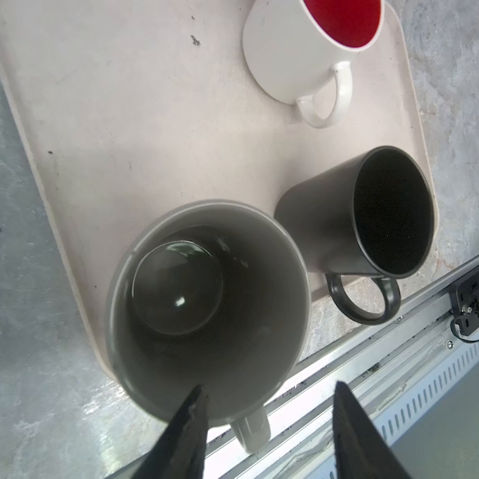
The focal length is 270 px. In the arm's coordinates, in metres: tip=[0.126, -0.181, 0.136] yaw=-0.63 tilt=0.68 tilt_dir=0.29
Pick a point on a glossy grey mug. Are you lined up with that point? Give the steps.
Glossy grey mug: at (209, 303)
Going straight down, the gripper lands at: (193, 329)
Offset right in the image ≈ 0.011 m
Offset up in the image ≈ 0.017 m
Image right, in the arm's axes = (cos(yaw), sin(yaw)) = (cos(-0.63), sin(-0.63)) = (0.808, -0.589)
Image up, in the arm's axes = (-sin(yaw), cos(yaw)) = (0.589, 0.808)
Move = offset right × image right + offset up × image up = 0.011 × (0.808, -0.589) + 0.017 × (0.589, 0.808) = (0.019, 0.007) m
New position = tip + move = (0.126, -0.181) + (0.019, 0.007) = (0.145, -0.174) m
Length of the move = √(0.019² + 0.007²) = 0.02025 m
Lined up (within 0.02 m)? 0.02025 ≥ 0.02, so no
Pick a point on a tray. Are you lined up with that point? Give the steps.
Tray: at (150, 125)
Going straight down, the gripper lands at: (193, 329)
Offset right in the image ≈ -0.032 m
Offset up in the image ≈ 0.141 m
Image right, in the arm's axes = (cos(yaw), sin(yaw)) = (cos(-0.63), sin(-0.63)) = (0.808, -0.589)
Image up, in the arm's axes = (-sin(yaw), cos(yaw)) = (0.589, 0.808)
Move = offset right × image right + offset up × image up = -0.032 × (0.808, -0.589) + 0.141 × (0.589, 0.808) = (0.057, 0.133) m
New position = tip + move = (0.126, -0.181) + (0.057, 0.133) = (0.183, -0.048) m
Length of the move = √(0.057² + 0.133²) = 0.145 m
Lined up (within 0.02 m)? 0.145 ≥ 0.02, so no
